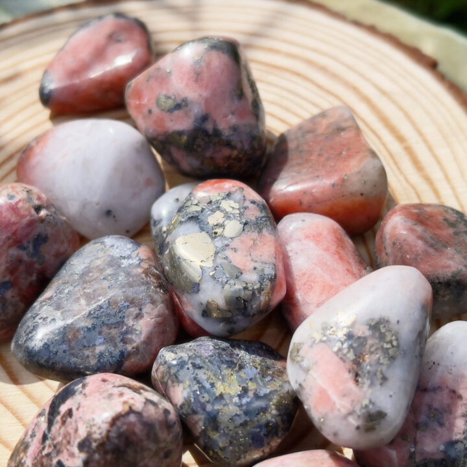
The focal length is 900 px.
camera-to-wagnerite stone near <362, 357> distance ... 4.7 in.
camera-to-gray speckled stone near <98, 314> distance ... 5.3 in.
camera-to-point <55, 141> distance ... 6.3 in.
